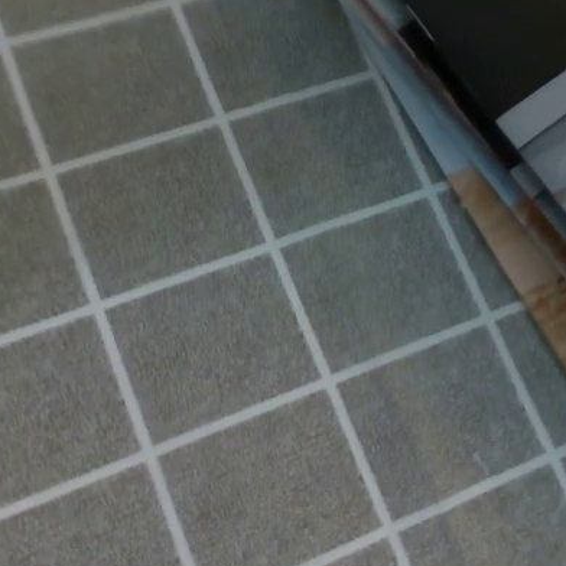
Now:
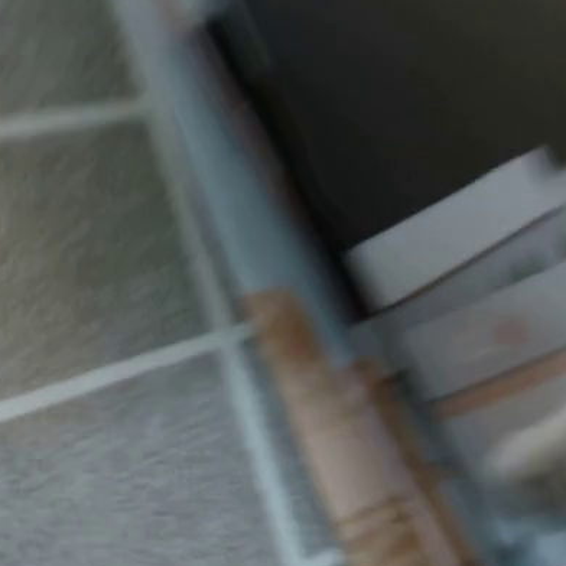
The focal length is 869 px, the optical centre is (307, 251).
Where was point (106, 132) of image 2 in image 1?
[352, 90]
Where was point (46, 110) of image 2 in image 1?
[321, 83]
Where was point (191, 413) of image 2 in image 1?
[415, 231]
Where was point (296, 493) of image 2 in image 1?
[482, 274]
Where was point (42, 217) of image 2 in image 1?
[325, 135]
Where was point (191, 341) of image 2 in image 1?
[410, 194]
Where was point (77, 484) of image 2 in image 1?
[358, 265]
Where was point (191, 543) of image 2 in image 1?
[423, 298]
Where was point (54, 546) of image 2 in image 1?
[351, 295]
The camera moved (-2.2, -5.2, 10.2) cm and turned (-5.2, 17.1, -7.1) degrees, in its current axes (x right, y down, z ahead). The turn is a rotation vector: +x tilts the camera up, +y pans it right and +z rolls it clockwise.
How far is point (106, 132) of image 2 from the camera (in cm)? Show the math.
In image 1: (352, 90)
Lens distortion: small
Without the rotation = (352, 90) rotated by (5.2, -17.1, 7.1) degrees = (113, -8)
Parallax in y = -8 - 132 = -140 px
Pixels from centre = -8 - 251 = -259 px
Depth = (focal length · move down - pixels from centre · move ahead) / parallax = (869 · (-5.2) - (-259) · 10.2) / (-140) = (-4518.8 - (-2641.8)) / (-140) = -1877 / (-140) = 13.4 cm
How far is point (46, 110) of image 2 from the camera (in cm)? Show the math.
In image 1: (321, 83)
Lens distortion: small
Without the rotation = (321, 83) rotated by (5.2, -17.1, 7.1) degrees = (80, -22)
Parallax in y = -22 - 110 = -132 px
Pixels from centre = -22 - 251 = -273 px
Depth = (focal length · move down - pixels from centre · move ahead) / parallax = (869 · (-5.2) - (-273) · 10.2) / (-132) = (-4518.8 - (-2784.6)) / (-132) = -1734.2 / (-132) = 13.1 cm
